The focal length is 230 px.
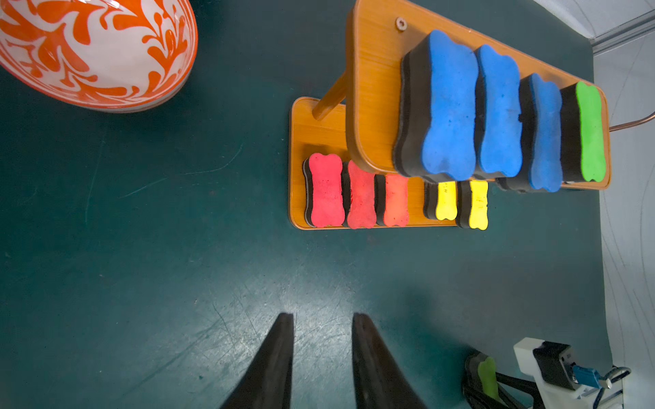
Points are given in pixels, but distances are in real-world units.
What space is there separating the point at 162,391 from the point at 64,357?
75 mm

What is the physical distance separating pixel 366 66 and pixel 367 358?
4.82 inches

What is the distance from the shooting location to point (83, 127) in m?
0.183

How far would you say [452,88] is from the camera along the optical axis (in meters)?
0.116

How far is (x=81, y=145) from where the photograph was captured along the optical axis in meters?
0.183

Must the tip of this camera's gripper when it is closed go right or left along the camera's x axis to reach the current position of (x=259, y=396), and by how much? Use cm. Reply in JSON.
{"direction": "left", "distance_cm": 1.7}

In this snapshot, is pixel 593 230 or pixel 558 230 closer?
pixel 558 230

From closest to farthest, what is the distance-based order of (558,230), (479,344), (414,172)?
1. (414,172)
2. (479,344)
3. (558,230)

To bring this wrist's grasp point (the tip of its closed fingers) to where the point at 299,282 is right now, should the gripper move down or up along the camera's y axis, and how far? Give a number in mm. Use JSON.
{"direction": "down", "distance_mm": 34}

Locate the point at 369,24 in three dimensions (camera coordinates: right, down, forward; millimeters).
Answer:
(25, -87, 123)

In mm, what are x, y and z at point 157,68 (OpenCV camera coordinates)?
(-139, -102, 192)

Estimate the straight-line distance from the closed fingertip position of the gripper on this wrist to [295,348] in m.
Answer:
0.178

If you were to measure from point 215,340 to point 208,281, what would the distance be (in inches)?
2.03

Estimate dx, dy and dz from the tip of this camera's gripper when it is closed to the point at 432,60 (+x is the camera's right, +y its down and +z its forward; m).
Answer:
(0.053, -0.114, 0.017)

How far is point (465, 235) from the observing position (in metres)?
0.347

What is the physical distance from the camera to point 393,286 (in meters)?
0.292

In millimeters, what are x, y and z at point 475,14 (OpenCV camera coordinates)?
(254, -288, 384)

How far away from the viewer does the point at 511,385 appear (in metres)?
0.302

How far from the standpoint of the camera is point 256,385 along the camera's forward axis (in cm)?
6.1

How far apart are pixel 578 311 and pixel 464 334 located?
0.335m

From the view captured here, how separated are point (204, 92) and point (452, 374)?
454 mm

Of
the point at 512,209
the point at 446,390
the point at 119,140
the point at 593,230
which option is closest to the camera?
the point at 119,140

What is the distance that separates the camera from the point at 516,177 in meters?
0.146

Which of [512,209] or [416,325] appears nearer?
[416,325]

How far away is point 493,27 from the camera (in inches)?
15.85

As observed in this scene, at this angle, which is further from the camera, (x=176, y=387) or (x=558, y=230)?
(x=558, y=230)

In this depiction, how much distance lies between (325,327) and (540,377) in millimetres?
241
